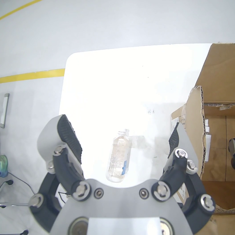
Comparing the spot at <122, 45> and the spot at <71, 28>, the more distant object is the spot at <71, 28>.
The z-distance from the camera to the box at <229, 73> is 15.7 cm.
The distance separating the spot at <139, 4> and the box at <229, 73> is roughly 159.4 cm.
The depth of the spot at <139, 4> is 114.2 cm.
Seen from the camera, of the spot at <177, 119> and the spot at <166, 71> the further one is the spot at <166, 71>.
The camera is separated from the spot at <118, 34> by 115.7 cm.
